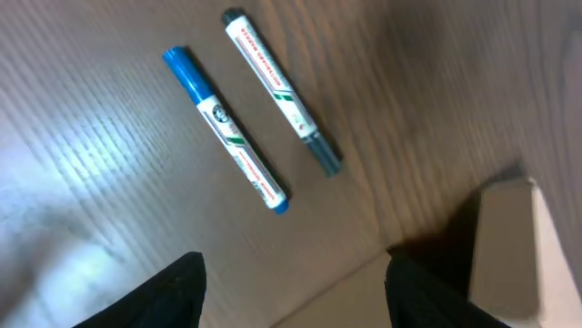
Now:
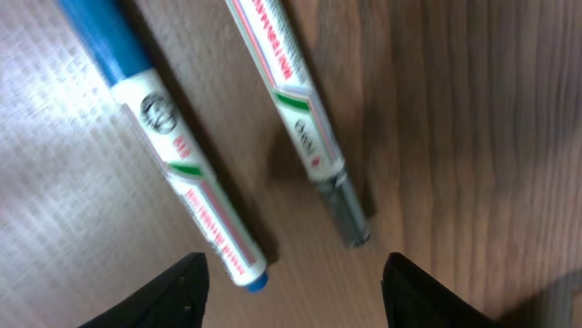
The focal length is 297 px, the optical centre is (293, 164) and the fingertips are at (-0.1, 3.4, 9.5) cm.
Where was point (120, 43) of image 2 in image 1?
[198, 84]
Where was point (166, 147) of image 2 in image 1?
[226, 129]
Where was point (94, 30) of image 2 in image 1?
[187, 80]
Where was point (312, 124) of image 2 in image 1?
[295, 107]
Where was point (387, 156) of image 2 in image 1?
[341, 122]
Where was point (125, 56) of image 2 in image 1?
[201, 90]
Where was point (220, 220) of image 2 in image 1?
[257, 167]
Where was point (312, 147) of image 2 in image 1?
[297, 119]
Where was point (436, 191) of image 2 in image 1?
[375, 136]
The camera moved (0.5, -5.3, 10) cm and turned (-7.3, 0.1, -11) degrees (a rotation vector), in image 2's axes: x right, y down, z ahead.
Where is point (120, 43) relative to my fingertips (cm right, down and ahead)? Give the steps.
Match in image 1: (198, 84)
Lens distortion: small
Corrected for the turn = (198, 84) rotated by (7.3, -0.1, 11) degrees = (214, 24)
Disparity in x = 214 - 120 = 94 px
Pixels from centre = 214 - 293 = -79 px
Depth = (focal length * move right - pixels from centre * move ahead) / disparity = (297 * 0.5 - (-79) * 10) / 94 = (148.5 - (-790)) / 94 = 938.5 / 94 = 10.0 cm
Right of the camera = (x - centre x) * depth / focal length = (120 - 293) * 10.0 / 297 = -5.8 cm
Down from the camera = (y - centre y) * depth / focal length = (43 - 164) * 10.0 / 297 = -4.1 cm
Offset = (right, down, depth) - fingertips = (-5.8, -4.1, 10.0) - (-0.1, 3.4, 9.5) = (-5.7, -7.5, 0.5) cm
Is that point where the fingertips would close? no
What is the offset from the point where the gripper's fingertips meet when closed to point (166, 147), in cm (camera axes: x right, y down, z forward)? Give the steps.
Match in image 1: (226, 129)
Lens distortion: small
Corrected for the turn = (226, 129) rotated by (7.3, -0.1, 11) degrees = (235, 77)
Disparity in y = 77 - 147 = -70 px
Pixels from centre = 77 - 164 = -87 px
Depth = (focal length * move down - pixels from centre * move ahead) / disparity = (297 * (-5.3) - (-87) * 10) / (-70) = (-1574.1 - (-870)) / (-70) = -704.1 / (-70) = 10.1 cm
Right of the camera = (x - centre x) * depth / focal length = (166 - 293) * 10.1 / 297 = -4.3 cm
Down from the camera = (y - centre y) * depth / focal length = (147 - 164) * 10.1 / 297 = -0.6 cm
Offset = (right, down, depth) - fingertips = (-4.3, -0.6, 10.1) - (-0.1, 3.4, 9.5) = (-4.2, -4.0, 0.6) cm
Is that point where the fingertips would close? no
